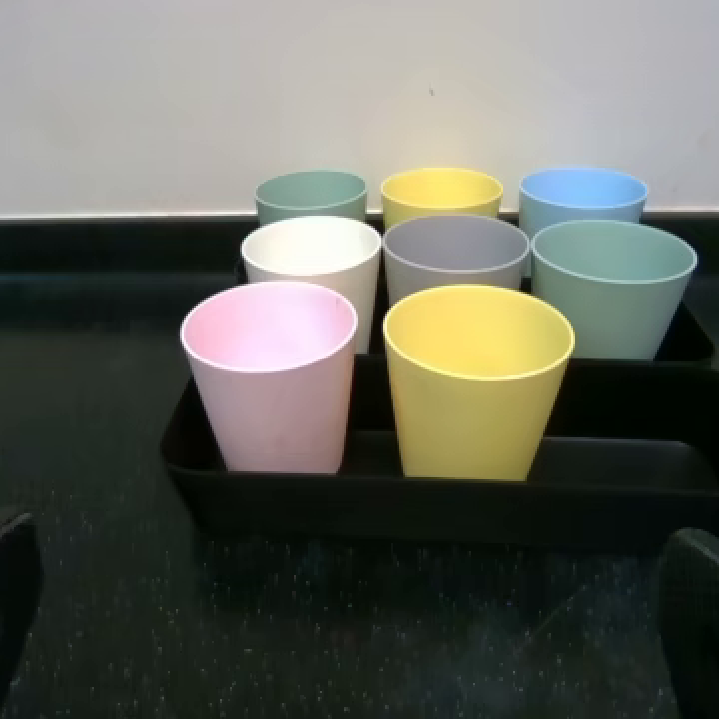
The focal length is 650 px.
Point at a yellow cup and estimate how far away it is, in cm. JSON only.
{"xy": [480, 340], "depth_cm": 29.3}
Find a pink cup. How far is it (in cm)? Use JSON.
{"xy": [268, 332], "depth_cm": 30.1}
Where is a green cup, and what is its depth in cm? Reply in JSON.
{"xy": [312, 190], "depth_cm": 45.0}
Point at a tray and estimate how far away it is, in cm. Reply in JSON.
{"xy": [668, 452], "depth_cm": 31.4}
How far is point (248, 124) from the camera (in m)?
0.463
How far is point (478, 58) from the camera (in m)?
0.409
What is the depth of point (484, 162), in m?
0.444
